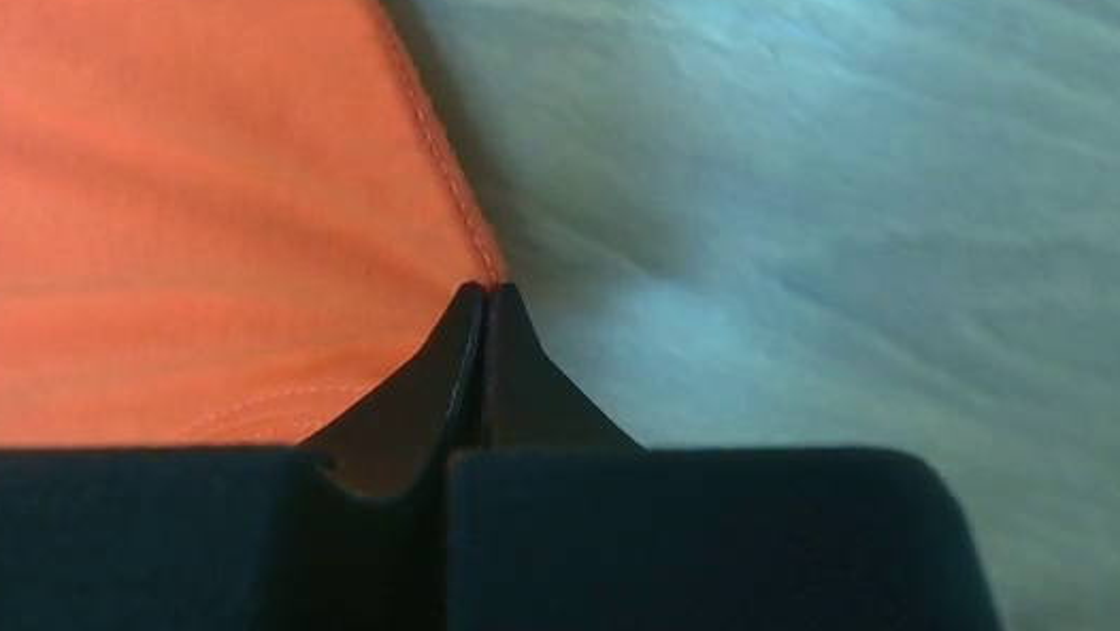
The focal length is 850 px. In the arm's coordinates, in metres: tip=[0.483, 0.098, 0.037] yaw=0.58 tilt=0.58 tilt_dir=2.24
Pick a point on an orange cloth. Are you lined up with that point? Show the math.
Orange cloth: pixel (154, 201)
Where the gripper would land: (496, 277)
Offset right in the picture ~ -0.063 m
Offset up in the picture ~ 0.016 m
Picture right, in the arm's axes = (cos(yaw), sin(yaw)) = (cos(0.58), sin(0.58)) = (0.836, 0.548)
Picture up, in the arm's axes = (-sin(yaw), cos(yaw)) = (-0.548, 0.836)
Move = offset right * picture right + offset up * picture up = -0.063 * (0.836, 0.548) + 0.016 * (-0.548, 0.836) = (-0.061, -0.021) m
Goal = tip + move = (0.483, 0.098) + (-0.061, -0.021) = (0.422, 0.077) m
Length of the move = sqrt((-0.061)**2 + (-0.021)**2) = 0.065 m
Lined up (within 0.02 m)? 0.065 >= 0.02, so no
